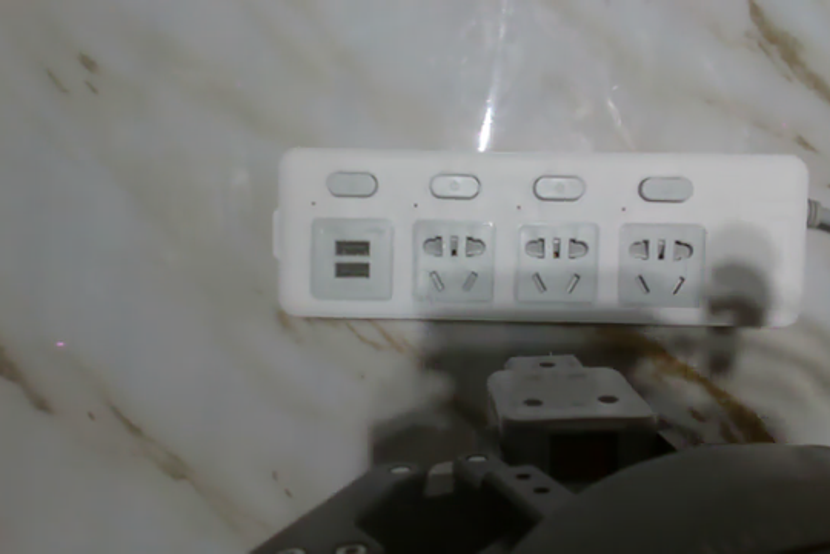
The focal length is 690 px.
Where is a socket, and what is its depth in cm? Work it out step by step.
Position in the image: (558, 245)
Edges: (518, 263), (597, 263)
Apparent size = 597 − 518 = 79 px
True size ≈ 3.1 cm
Distance from the camera = focal length × true size ÷ apparent size = 690 × 3.1 ÷ 79 = 27.1 cm
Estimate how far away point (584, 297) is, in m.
0.280
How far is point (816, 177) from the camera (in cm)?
30.4
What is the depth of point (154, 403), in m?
0.320
